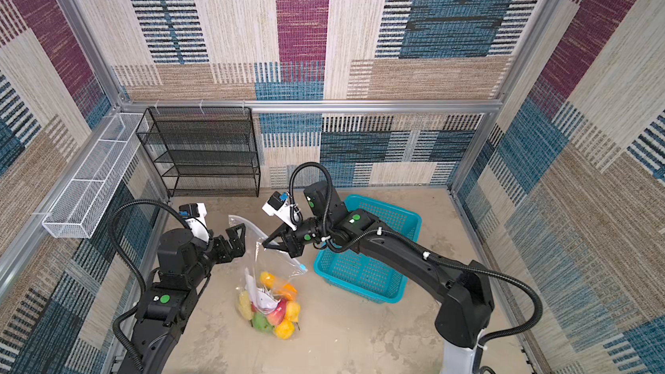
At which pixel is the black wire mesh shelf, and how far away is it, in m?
(189, 147), 1.103 m
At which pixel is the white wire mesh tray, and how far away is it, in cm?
(79, 207), 72.4 cm
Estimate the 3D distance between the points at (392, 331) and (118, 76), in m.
1.09
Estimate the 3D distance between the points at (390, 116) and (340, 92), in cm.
20.4
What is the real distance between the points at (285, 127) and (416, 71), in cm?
44.2
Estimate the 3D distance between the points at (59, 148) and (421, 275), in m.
0.86
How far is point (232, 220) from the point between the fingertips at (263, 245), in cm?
11.9
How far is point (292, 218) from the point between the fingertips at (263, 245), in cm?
12.2
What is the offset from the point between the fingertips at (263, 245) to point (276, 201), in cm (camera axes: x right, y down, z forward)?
3.7, -10.5, -8.0
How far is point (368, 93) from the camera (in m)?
0.96
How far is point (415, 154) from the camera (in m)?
1.15
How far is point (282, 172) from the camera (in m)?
1.20
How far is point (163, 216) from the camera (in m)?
1.21
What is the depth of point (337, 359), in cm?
83.0
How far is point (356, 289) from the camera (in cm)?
83.8
